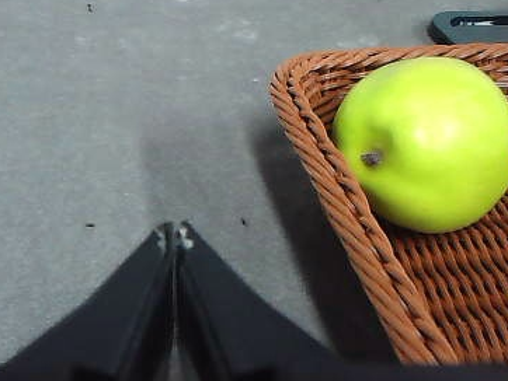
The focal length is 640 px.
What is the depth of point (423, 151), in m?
0.243
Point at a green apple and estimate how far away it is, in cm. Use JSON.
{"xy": [430, 143], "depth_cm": 24.3}
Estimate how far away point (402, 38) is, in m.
0.477
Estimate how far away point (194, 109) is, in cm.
39.0
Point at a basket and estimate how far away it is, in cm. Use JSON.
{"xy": [347, 185], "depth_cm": 23.0}
